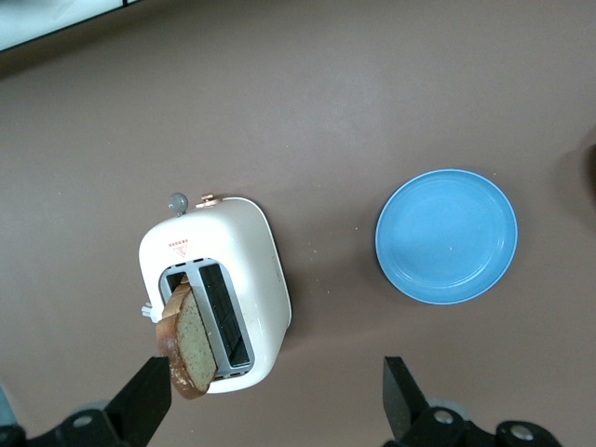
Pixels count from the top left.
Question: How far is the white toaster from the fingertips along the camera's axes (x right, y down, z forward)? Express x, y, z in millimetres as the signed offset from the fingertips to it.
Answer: (-47, -1, 255)

